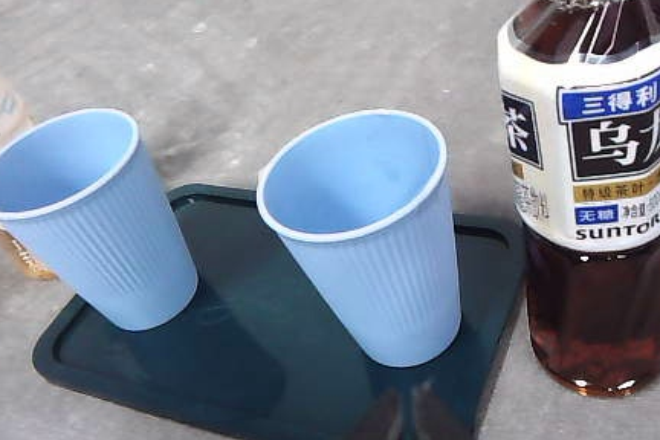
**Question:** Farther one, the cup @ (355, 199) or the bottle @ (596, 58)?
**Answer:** The cup

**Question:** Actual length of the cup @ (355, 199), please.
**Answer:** 11.6 cm

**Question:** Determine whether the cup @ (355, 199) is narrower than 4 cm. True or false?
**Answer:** False

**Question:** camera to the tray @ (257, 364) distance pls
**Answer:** 36.4 cm

